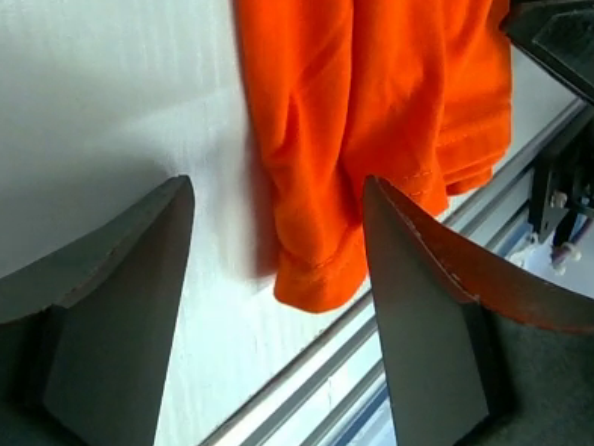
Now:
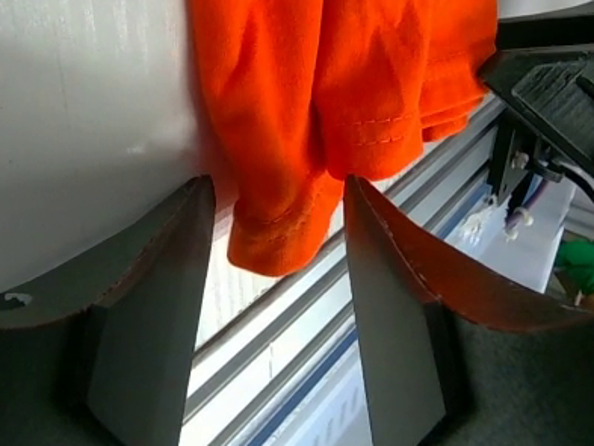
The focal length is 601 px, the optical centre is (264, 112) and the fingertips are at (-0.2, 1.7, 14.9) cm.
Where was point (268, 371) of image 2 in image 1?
[328, 402]
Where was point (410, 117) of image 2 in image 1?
[428, 174]
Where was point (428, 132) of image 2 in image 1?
[453, 187]
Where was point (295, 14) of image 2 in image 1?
[326, 98]
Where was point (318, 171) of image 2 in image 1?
[354, 226]
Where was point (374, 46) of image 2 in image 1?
[391, 117]
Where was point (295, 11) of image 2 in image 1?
[326, 96]
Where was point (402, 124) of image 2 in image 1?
[420, 181]
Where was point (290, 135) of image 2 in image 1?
[326, 191]
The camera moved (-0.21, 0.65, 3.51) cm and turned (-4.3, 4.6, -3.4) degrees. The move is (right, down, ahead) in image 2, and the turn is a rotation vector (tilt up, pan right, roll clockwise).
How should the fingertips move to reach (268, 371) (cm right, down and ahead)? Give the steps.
Same point in image 1: (328, 402)
Lens distortion: small, but there's too little parallax to triangulate reliably
Depth: about 21.3 cm
Right of the camera = (x - centre x) * depth / focal length = (268 - 264) * 21.3 / 601 = 0.1 cm
Down from the camera = (y - centre y) * depth / focal length = (371 - 112) * 21.3 / 601 = 9.2 cm
From the fingertips = (right, down, depth) - fingertips = (0.1, 9.2, 21.3) - (-0.2, 1.7, 14.9) = (0.3, 7.5, 6.4) cm
Between the fingers? no
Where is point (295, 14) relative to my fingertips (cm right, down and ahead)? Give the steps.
Same point in image 1: (326, 98)
Lens distortion: small
With the camera's turn undone = (326, 98) rotated by (4.3, -4.6, 3.4) degrees = (280, 55)
Disparity in y = 55 - 14 = 41 px
Pixels from centre = 55 - 112 = -57 px
Depth = (focal length * move down - pixels from centre * move ahead) / disparity = (601 * 0.65 - (-57) * 3.51) / 41 = (390.65 - (-200.07)) / 41 = 590.72 / 41 = 14.4 cm
Right of the camera = (x - centre x) * depth / focal length = (295 - 264) * 14.4 / 601 = 0.7 cm
Down from the camera = (y - centre y) * depth / focal length = (14 - 112) * 14.4 / 601 = -2.3 cm
From the fingertips = (right, down, depth) - fingertips = (0.7, -2.3, 14.4) - (-0.2, 1.7, 14.9) = (0.9, -4.0, -0.5) cm
Between the fingers? no
